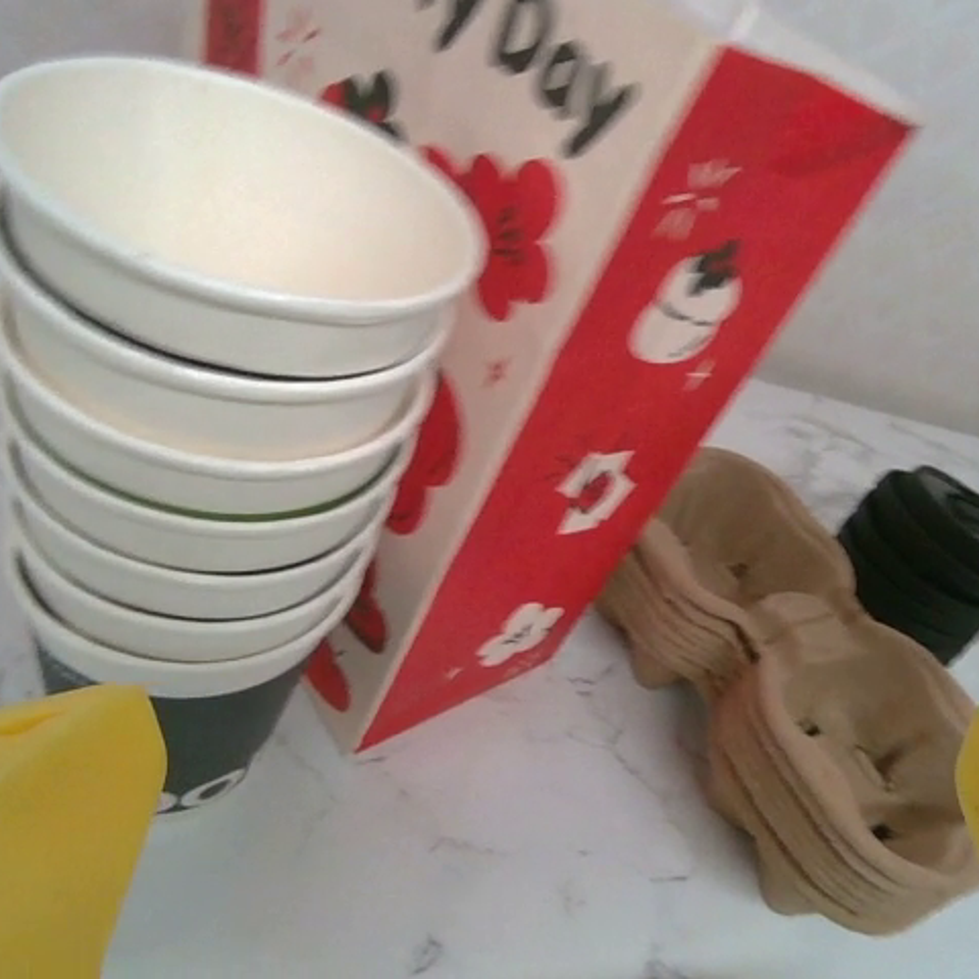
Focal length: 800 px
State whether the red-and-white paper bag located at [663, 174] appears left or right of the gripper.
right
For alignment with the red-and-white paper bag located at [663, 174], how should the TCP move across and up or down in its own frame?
right 20 mm, up 47 mm
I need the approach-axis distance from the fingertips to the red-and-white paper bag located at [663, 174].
about 111 mm
